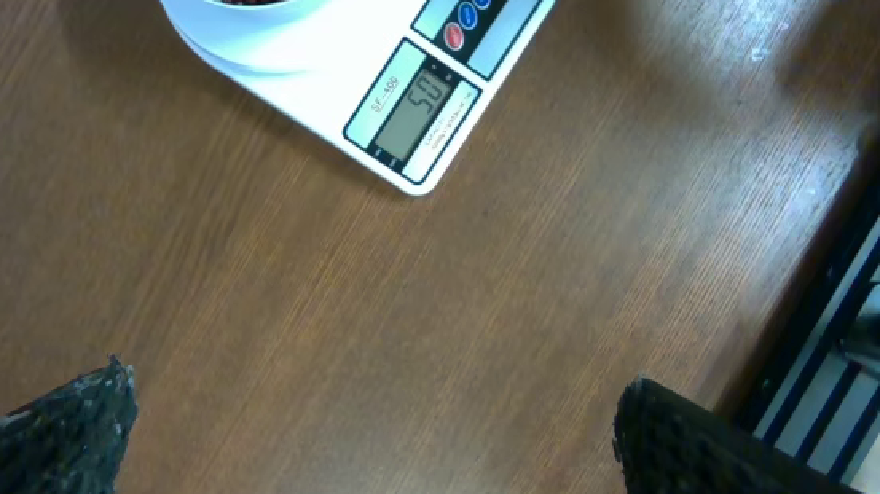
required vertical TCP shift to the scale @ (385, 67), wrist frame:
20 mm up
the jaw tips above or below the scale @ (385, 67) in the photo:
below
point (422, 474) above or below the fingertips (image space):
below
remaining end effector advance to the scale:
233 mm
